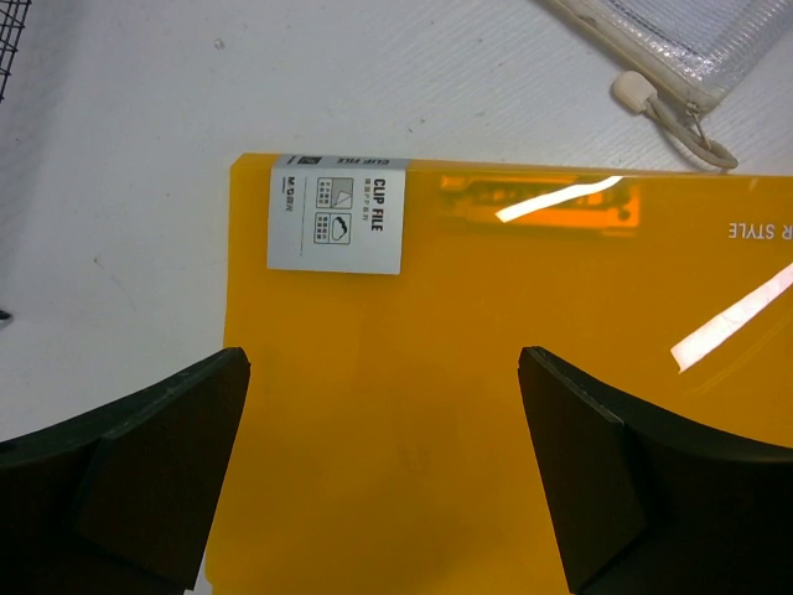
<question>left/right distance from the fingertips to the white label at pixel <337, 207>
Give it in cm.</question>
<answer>For the white label at pixel <337, 207>: 2.5cm to the left.</answer>
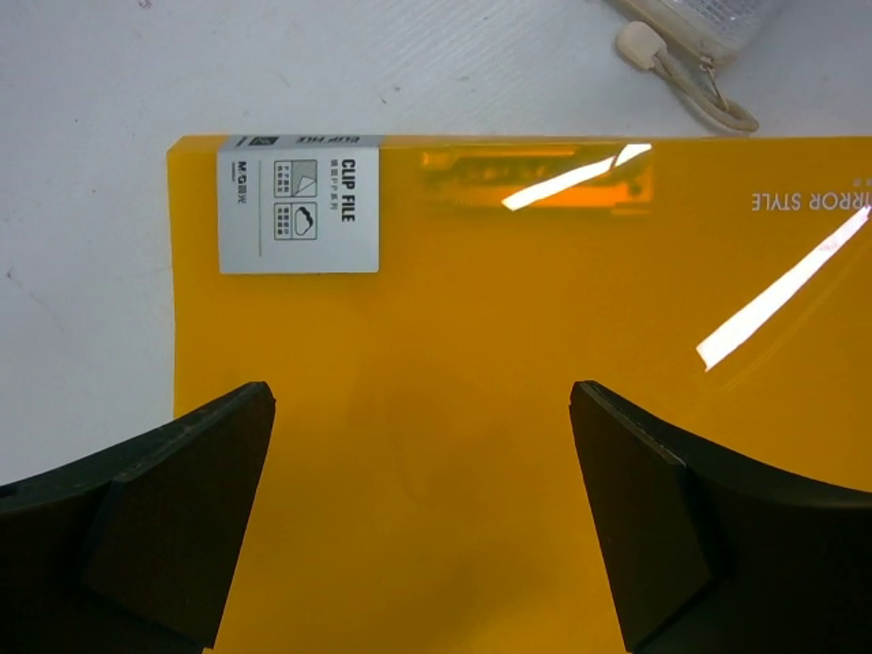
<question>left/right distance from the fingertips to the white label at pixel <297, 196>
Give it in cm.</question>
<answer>For the white label at pixel <297, 196>: 5.4cm to the left.</answer>
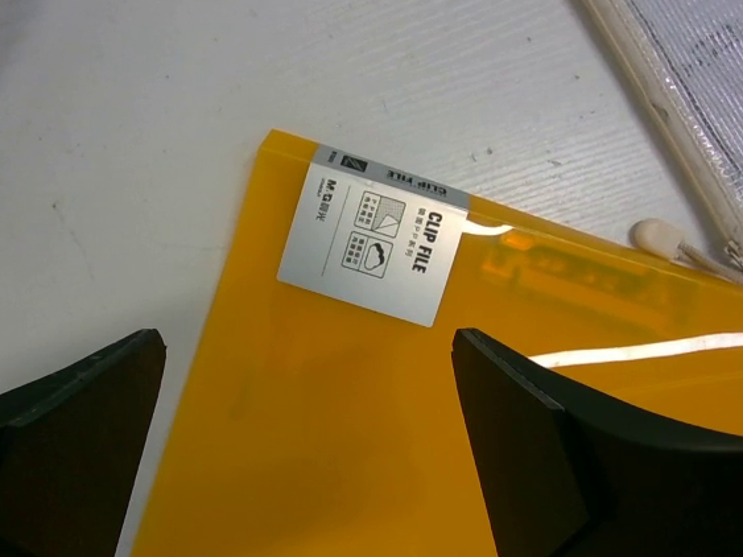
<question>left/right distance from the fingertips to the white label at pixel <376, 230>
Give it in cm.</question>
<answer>For the white label at pixel <376, 230>: 2.7cm to the right.</answer>
